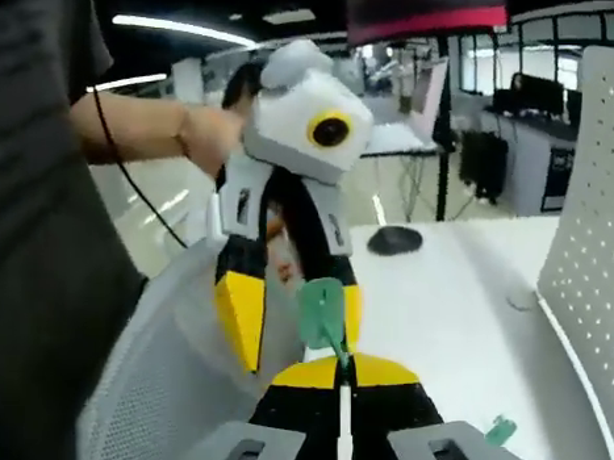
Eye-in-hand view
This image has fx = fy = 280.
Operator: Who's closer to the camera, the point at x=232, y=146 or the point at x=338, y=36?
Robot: The point at x=232, y=146.
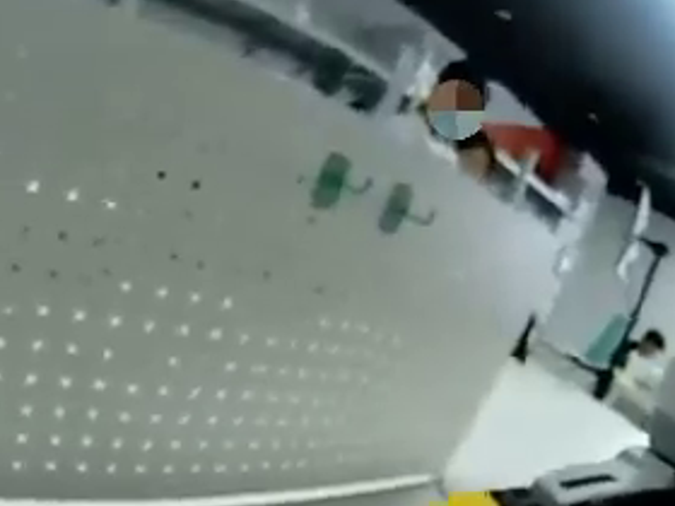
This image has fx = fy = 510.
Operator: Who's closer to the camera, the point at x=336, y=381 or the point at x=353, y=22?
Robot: The point at x=336, y=381.
